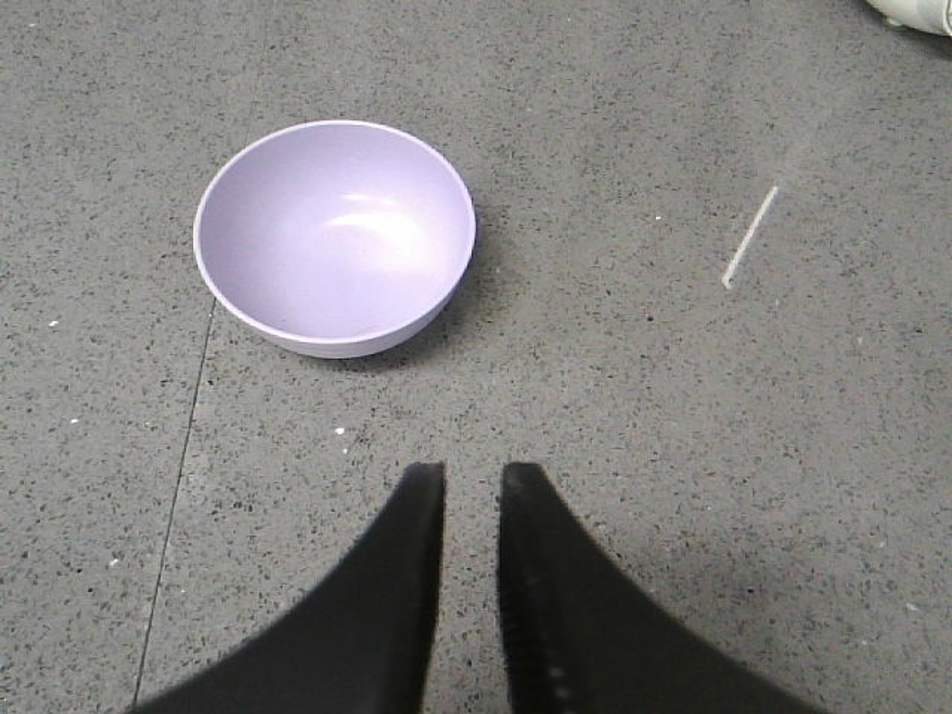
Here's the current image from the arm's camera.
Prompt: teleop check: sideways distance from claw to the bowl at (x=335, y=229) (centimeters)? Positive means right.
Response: -7.3

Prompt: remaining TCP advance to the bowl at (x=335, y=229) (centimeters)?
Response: 29.7

